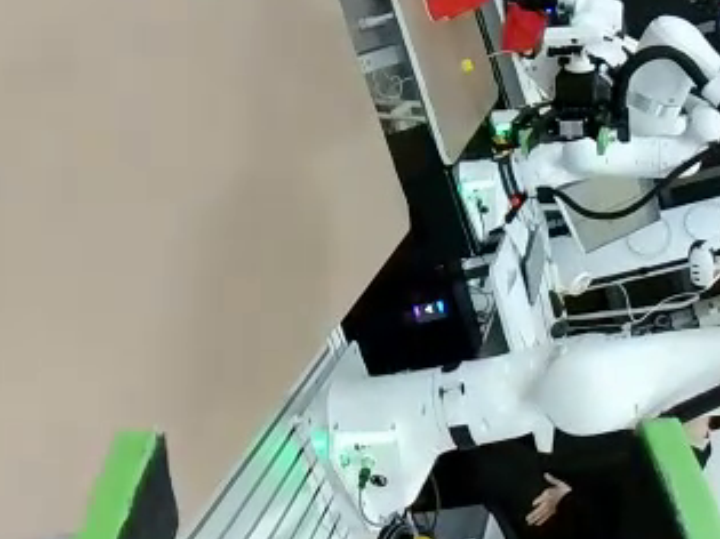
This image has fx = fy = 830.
Give the depth of the point at column 501, row 364 relative to the camera.
40.7 inches
i need the depth for the point at column 286, row 272
30.2 inches
Give the depth of the point at column 186, row 346 relative to the camera.
23.1 inches
At what distance from the camera does the point at column 126, row 69 appear?
23.0 inches
Please tell me the depth of the point at column 168, row 389 as seen from the camera.
21.7 inches
